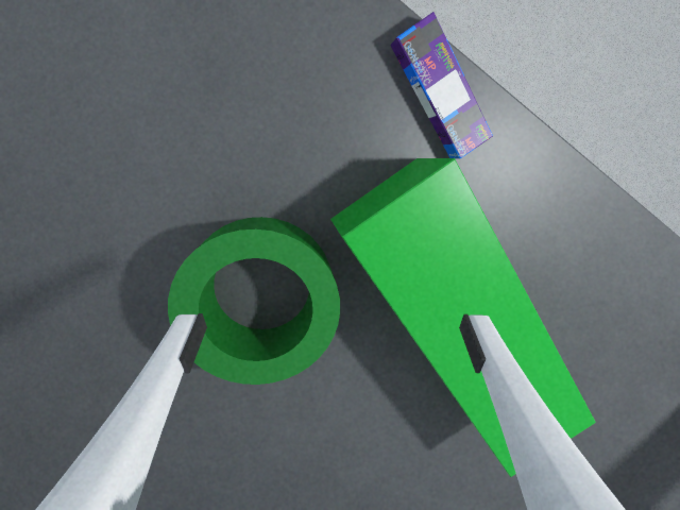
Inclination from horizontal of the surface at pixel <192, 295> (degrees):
0°
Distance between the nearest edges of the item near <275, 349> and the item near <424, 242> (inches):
0.8 inches
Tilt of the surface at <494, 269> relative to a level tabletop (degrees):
0°
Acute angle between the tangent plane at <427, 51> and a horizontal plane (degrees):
0°
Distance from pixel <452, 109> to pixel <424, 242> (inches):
4.1 inches
